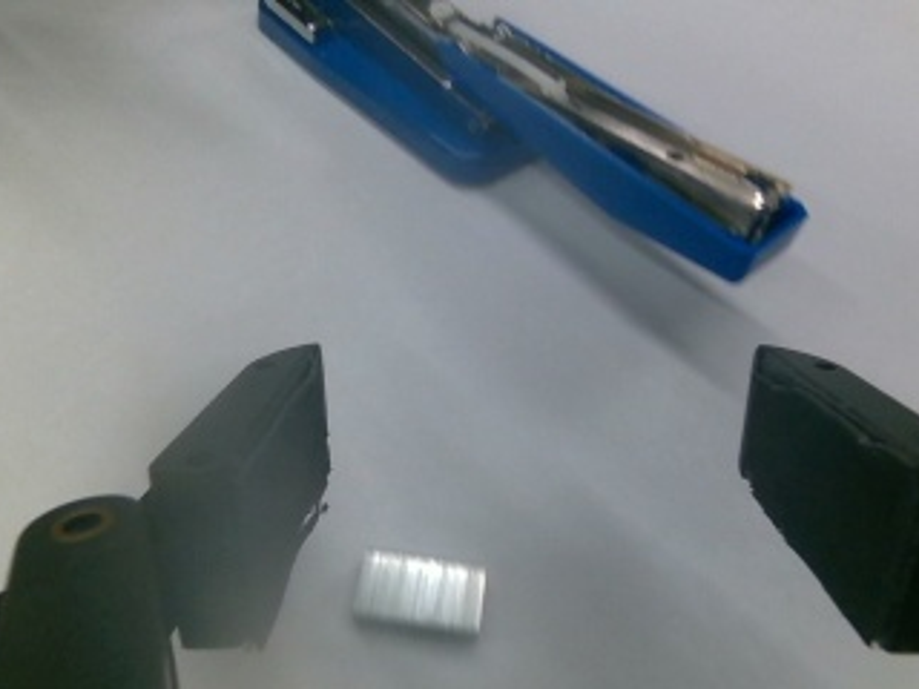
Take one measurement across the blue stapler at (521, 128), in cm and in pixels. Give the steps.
Physical size ≈ 4.0 cm
Opposite edges: (492, 180), (562, 58)
Size in the image = √((562 - 492)² + (180 - 58)²) = 141 px
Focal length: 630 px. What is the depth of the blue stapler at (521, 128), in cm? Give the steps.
Depth = focal length · physical size / size in the image = 630 · 4.0 / 141 = 17.9 cm
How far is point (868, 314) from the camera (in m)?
0.172
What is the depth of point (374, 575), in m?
0.125
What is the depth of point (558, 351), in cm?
16.0
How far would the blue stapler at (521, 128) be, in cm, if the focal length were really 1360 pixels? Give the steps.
Depth = focal length · physical size / size in the image = 1360 · 4.0 / 141 = 38.6 cm
